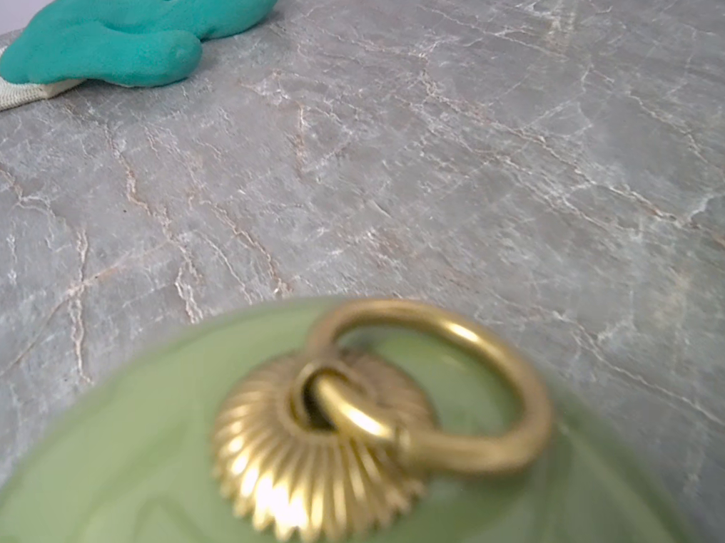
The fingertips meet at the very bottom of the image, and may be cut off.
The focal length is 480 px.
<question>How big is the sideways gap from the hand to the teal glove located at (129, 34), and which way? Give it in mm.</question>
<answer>109 mm left</answer>
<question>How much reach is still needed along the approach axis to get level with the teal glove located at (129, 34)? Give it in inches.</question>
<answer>9.0 in</answer>
